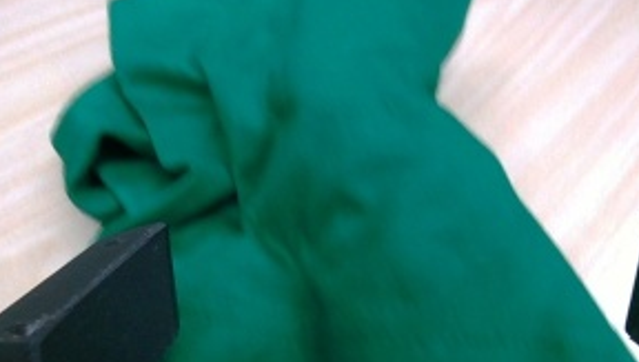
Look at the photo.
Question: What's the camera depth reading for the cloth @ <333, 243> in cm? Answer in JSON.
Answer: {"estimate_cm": 11.2}

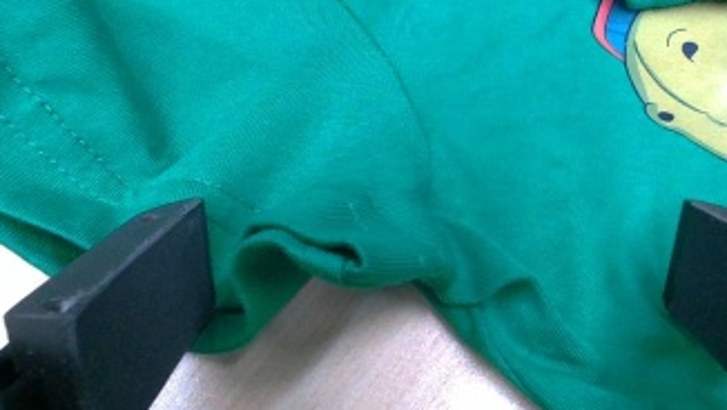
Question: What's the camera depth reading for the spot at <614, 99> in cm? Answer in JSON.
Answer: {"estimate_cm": 10.1}

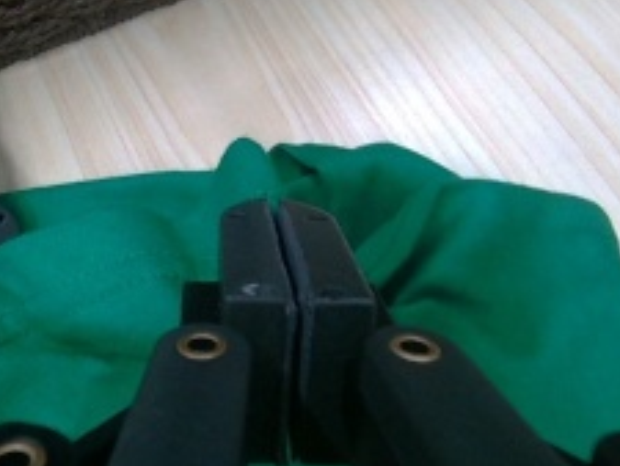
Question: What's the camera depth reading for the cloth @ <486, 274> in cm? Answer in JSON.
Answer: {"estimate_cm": 17.4}

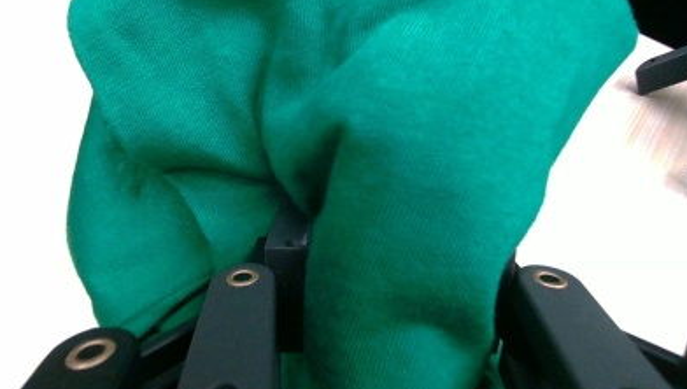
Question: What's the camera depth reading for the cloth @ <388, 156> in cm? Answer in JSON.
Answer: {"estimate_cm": 6.2}

